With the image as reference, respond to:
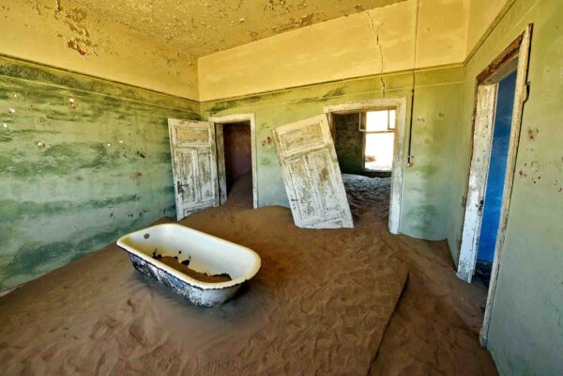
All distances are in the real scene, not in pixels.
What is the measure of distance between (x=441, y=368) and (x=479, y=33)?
3076 millimetres

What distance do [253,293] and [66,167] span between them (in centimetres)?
306

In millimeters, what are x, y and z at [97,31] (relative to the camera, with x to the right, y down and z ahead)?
(-2677, -2269, 3326)

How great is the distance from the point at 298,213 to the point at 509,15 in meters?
3.07

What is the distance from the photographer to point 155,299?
7.32ft

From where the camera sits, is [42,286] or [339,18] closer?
[42,286]

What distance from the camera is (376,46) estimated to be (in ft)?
10.7

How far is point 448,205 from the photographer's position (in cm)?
310

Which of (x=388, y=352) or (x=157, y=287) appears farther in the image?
(x=157, y=287)

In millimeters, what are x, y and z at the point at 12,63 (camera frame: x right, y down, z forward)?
(-3090, -1429, 2633)

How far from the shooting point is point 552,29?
1.19 m

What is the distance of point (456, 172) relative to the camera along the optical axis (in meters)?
2.89

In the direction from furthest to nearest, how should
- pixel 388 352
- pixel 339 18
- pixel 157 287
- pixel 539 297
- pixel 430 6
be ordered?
pixel 339 18 → pixel 430 6 → pixel 157 287 → pixel 388 352 → pixel 539 297

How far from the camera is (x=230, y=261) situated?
2.55 m

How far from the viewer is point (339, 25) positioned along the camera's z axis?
347cm

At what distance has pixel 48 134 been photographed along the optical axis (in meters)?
2.93

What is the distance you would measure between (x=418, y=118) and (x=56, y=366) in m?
4.43

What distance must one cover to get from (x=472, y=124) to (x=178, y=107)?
4648 millimetres

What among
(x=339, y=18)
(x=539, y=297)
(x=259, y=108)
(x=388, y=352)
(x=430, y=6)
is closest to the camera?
(x=539, y=297)

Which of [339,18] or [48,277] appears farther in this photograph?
[339,18]

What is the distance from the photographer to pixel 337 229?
3.63 m

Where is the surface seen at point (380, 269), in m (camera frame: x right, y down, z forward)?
(1.14, 0.94, 2.64)

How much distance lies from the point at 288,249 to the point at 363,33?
3285 mm
